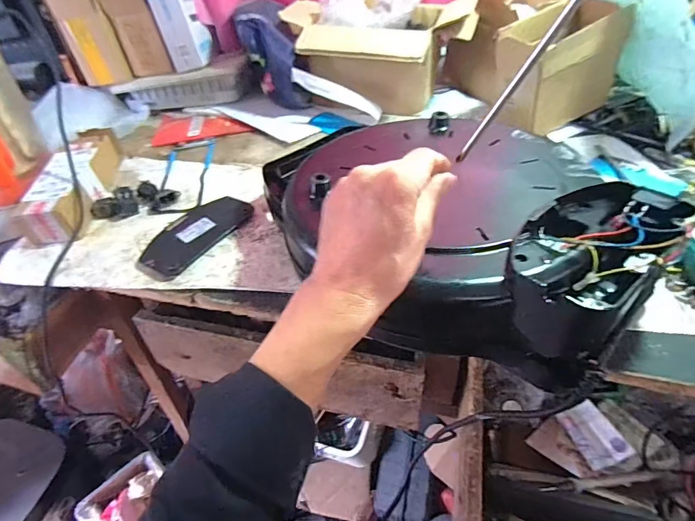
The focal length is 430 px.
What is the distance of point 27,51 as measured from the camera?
2.848 feet

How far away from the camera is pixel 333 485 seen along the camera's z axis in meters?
0.938

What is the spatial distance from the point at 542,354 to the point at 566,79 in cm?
45.4

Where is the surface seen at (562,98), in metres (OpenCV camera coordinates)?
(0.302, -0.232, 0.668)

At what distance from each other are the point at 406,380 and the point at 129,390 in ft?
3.076

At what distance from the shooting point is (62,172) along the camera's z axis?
61.5cm

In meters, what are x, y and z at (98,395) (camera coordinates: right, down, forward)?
(-0.667, 0.360, 1.084)

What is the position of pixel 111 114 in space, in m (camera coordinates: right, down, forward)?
(-0.518, -0.319, 0.896)

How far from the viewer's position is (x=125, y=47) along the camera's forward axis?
2.729ft

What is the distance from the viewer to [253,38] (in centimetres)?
74.6

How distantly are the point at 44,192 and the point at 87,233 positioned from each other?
0.082m

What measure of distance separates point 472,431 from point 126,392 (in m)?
1.005

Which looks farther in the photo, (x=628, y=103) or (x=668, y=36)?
(x=628, y=103)

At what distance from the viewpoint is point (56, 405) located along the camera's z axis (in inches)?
40.89

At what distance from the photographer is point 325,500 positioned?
91.6 cm

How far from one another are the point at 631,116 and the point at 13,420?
1454 millimetres

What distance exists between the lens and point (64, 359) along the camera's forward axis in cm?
61.9

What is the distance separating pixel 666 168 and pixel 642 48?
168 mm

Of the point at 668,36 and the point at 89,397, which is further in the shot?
the point at 89,397

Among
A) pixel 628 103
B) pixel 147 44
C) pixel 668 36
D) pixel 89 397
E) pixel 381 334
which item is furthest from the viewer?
pixel 89 397

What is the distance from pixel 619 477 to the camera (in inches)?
18.94

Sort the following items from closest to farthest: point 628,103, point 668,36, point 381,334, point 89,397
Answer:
point 381,334 → point 668,36 → point 628,103 → point 89,397
